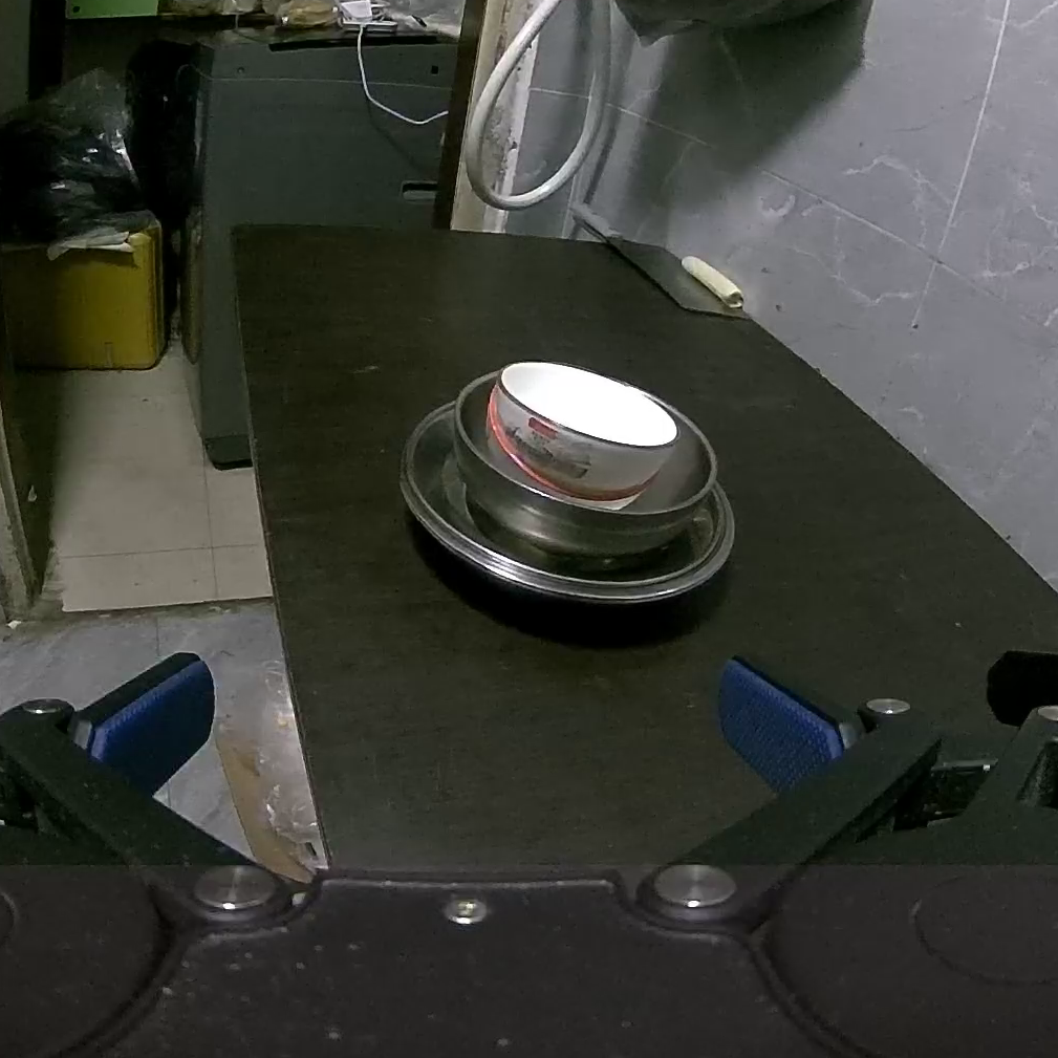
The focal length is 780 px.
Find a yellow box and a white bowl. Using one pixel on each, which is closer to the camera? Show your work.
Yellow box: at (81, 309), depth: about 169.6 cm
White bowl: at (594, 437), depth: about 32.0 cm
Comparison: 32.0 < 169.6
Answer: white bowl
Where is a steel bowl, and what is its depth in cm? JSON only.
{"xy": [536, 513], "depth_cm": 32.8}
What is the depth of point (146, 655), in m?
1.172
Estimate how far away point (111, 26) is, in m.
1.624
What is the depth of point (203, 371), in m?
1.481
